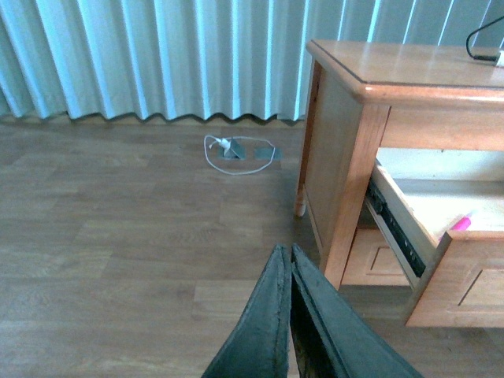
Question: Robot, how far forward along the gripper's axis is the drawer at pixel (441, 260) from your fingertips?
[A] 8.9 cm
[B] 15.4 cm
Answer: [B]

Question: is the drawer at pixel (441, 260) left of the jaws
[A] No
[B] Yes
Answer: [A]

